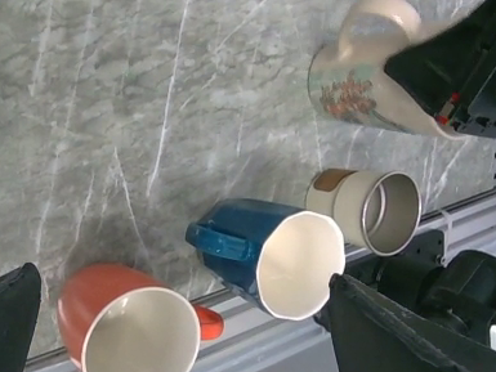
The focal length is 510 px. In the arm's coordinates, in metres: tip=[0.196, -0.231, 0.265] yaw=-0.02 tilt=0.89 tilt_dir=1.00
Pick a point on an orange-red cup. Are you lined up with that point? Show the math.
Orange-red cup: pixel (128, 335)
Spot straight below the gripper: (6, 196)
Error right in the image ≈ 0.077 m
Error up in the image ≈ -0.108 m
Image right, in the arm's axes = (cos(yaw), sin(yaw)) = (cos(-0.02), sin(-0.02)) = (1.000, -0.020)
Image up, in the arm's axes = (-sin(yaw), cos(yaw)) = (0.020, 1.000)
Move = error right × image right + error up × image up = 0.077 × (1.000, -0.020) + (-0.108) × (0.020, 1.000) = (0.075, -0.110) m
Target = tip + move = (0.196, -0.231) + (0.075, -0.110) = (0.271, -0.341) m
Length of the move = √(0.075² + (-0.110)²) = 0.133 m
Lined up (within 0.02 m)? 0.133 ≥ 0.02, so no
